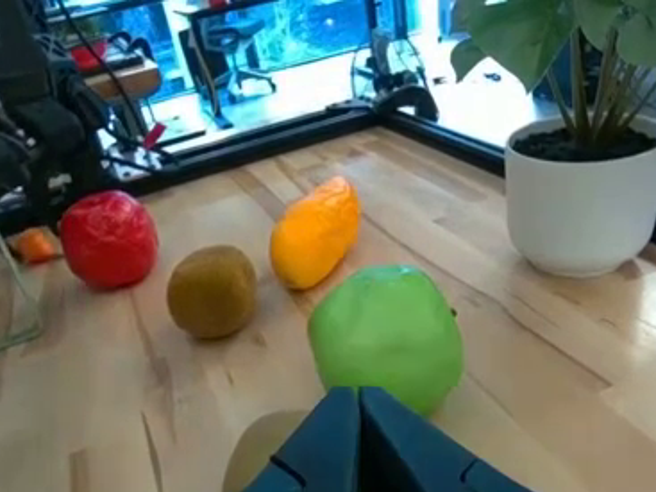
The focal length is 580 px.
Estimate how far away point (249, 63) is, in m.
4.28
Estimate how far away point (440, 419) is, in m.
0.30
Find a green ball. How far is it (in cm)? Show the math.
Position in the image: (383, 333)
Endpoints: (315, 311), (461, 353)
Size in pixels = sqrt((461 - 315)**2 + (353 - 311)**2) = 152 px
Physical size ~ 7.3 cm
Distance = focal length * physical size / size in pixels = 580 * 7.3 / 152 = 27.9 cm
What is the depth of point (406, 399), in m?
0.27
